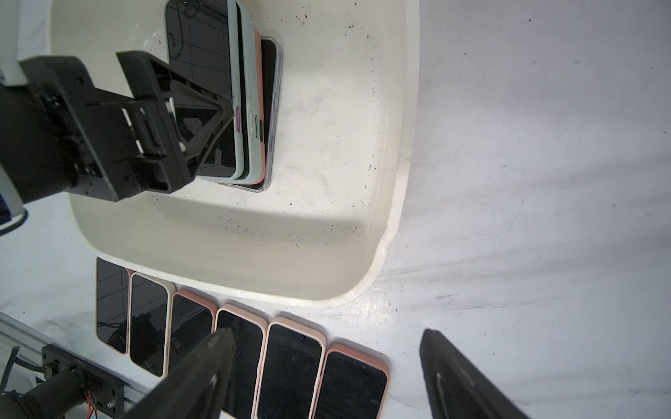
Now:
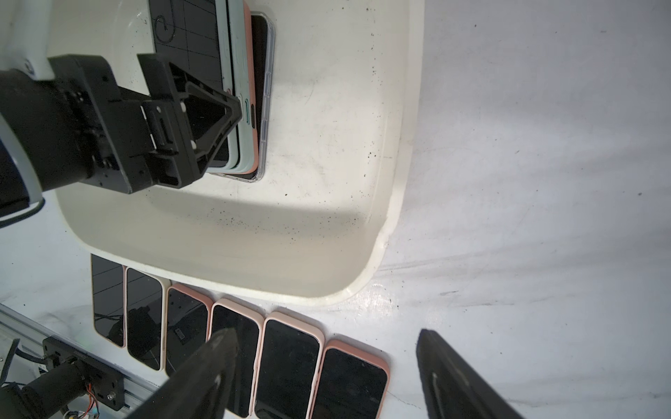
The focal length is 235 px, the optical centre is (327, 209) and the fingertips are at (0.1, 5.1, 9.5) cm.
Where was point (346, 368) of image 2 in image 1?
[347, 370]
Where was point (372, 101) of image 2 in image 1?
[372, 119]
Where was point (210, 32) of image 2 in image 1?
[221, 50]
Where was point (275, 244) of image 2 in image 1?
[279, 250]
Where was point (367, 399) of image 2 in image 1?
[367, 401]
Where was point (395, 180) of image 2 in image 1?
[395, 191]
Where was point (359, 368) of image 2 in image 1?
[360, 370]
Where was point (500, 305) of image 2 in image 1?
[492, 308]
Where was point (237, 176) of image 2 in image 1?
[244, 186]
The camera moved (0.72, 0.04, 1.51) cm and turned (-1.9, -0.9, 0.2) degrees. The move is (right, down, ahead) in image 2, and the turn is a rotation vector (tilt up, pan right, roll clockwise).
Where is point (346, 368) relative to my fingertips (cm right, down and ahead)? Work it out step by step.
In image 1: (347, 370)
Lens distortion: small
Corrected for the turn = (347, 370) rotated by (1.9, 0.9, -0.2) degrees = (351, 359)
Shift in y = 359 - 368 = -9 px, too small to triangulate
Depth by eye ≈ 25.7 cm
Right of the camera ≈ 2.1 cm
Down from the camera ≈ 16.2 cm
Offset = (right, down, depth) - fingertips = (2.1, 16.2, 25.7) - (0.1, 5.1, 9.5) = (2.0, 11.1, 16.2) cm
Between the fingers? no
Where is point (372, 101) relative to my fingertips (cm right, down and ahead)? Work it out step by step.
In image 1: (372, 119)
Lens distortion: small
Corrected for the turn = (372, 119) rotated by (1.9, 0.9, -0.2) degrees = (376, 109)
Shift in y = 109 - 101 = 8 px, too small to triangulate
Depth by eye ≈ 21.7 cm
Right of the camera ≈ 4.2 cm
Down from the camera ≈ -9.3 cm
Offset = (right, down, depth) - fingertips = (4.2, -9.3, 21.7) - (0.1, 5.1, 9.5) = (4.1, -14.4, 12.2) cm
Between the fingers? no
